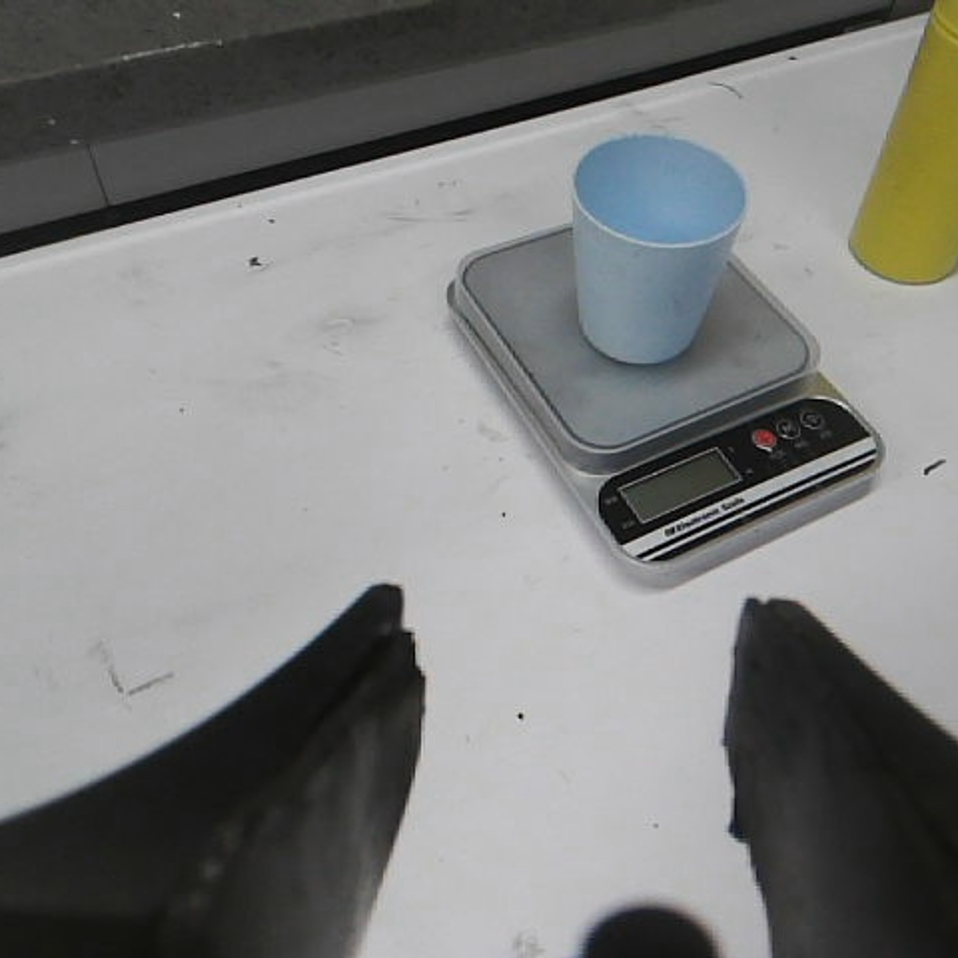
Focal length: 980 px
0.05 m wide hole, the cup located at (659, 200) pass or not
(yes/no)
No

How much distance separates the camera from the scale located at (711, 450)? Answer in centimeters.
45.0

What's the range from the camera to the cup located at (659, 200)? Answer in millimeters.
452

